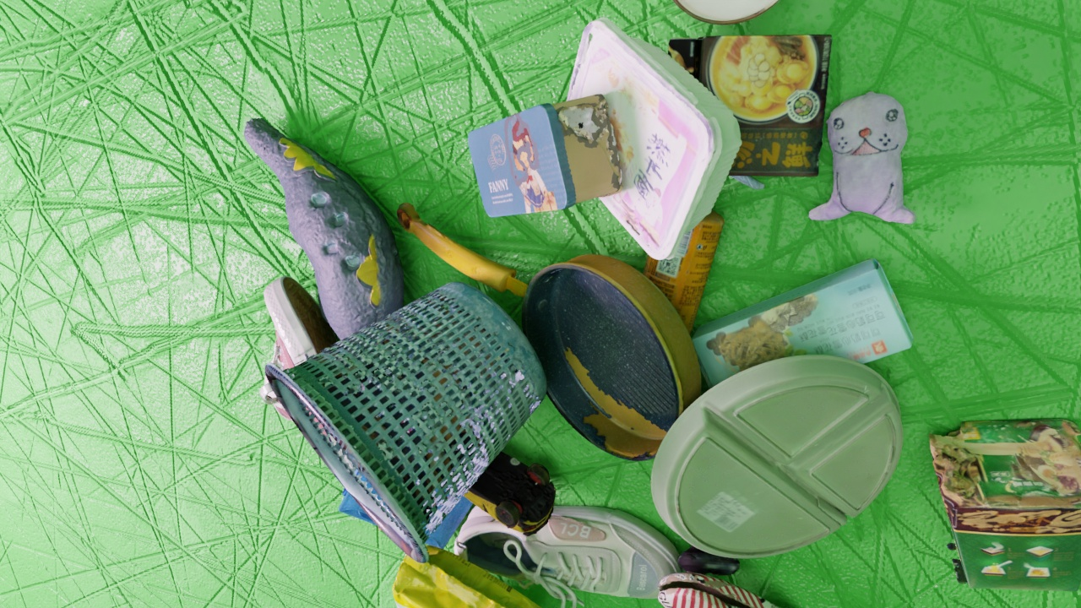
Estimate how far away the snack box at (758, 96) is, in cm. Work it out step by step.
Endpoints: (669, 53), (830, 53)
Actual span ≈ 13.6 cm
Span in pixels = 830 − 669 = 161 px
Focal length ≈ 770 px
Distance from the camera = focal length × actual span / span in pixels = 770 × 13.6 / 161 = 65.0 cm
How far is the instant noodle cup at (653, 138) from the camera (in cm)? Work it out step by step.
Endpoints: (572, 71), (717, 199)
Actual span ≈ 15.9 cm
Span in pixels = √((717 − 572)² + (199 − 71)²) = 193 px
Distance from the camera = focal length × actual span / span in pixels = 770 × 15.9 / 193 = 63.4 cm
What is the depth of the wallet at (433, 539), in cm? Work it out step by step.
Endpoints: (338, 509), (466, 517)
Actual span ≈ 14.1 cm
Span in pixels = √((466 − 338)² + (517 − 509)²) = 128 px
Distance from the camera = focal length × actual span / span in pixels = 770 × 14.1 / 128 = 84.8 cm
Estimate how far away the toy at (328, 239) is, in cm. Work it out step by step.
Endpoints: (262, 118), (294, 366)
Actual span ≈ 26.2 cm
Span in pixels = √((294 − 262)² + (366 − 118)²) = 250 px
Distance from the camera = focal length × actual span / span in pixels = 770 × 26.2 / 250 = 80.7 cm
